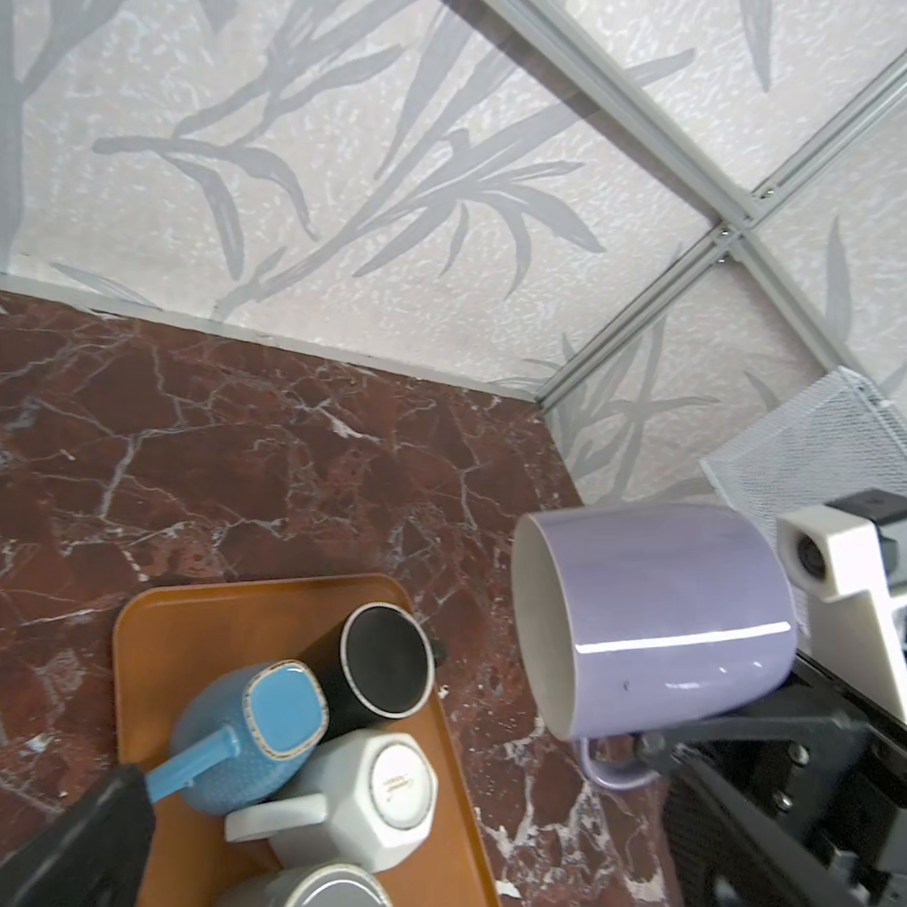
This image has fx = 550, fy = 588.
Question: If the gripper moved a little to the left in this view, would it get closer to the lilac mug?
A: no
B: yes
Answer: A

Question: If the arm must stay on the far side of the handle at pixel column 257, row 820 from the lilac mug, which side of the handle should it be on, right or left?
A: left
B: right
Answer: A

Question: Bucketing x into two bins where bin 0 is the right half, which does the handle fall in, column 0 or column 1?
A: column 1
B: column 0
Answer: A

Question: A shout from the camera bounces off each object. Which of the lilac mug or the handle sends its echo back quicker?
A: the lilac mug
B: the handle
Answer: A

